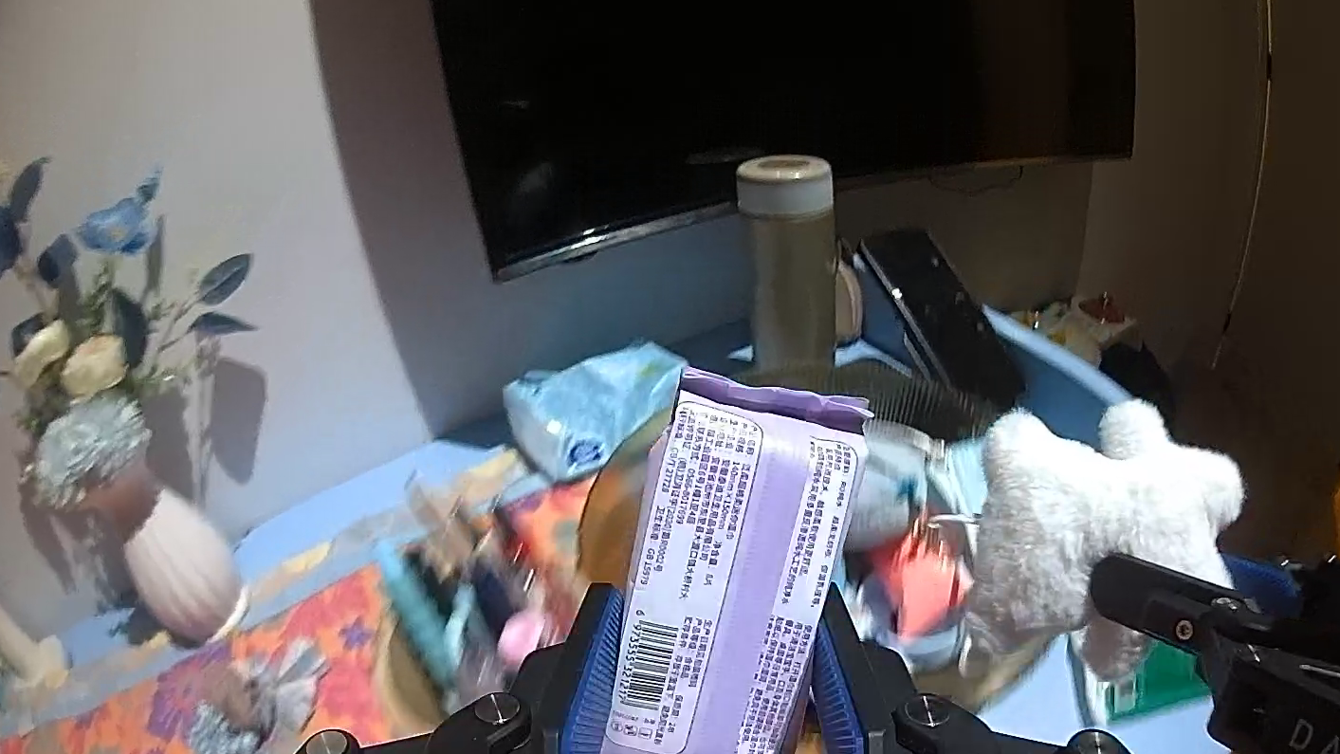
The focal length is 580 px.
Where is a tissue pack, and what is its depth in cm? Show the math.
Location: (754, 476)
Edge pixels: (632, 563), (824, 598)
Size in the image = √((824 − 632)² + (598 − 563)²) = 195 px
True size ≈ 3.6 cm
Distance from the camera = focal length × true size / size in the image = 580 × 3.6 / 195 = 10.7 cm
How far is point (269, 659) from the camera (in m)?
0.303
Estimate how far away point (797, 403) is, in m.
0.113
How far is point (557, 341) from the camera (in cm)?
52.8
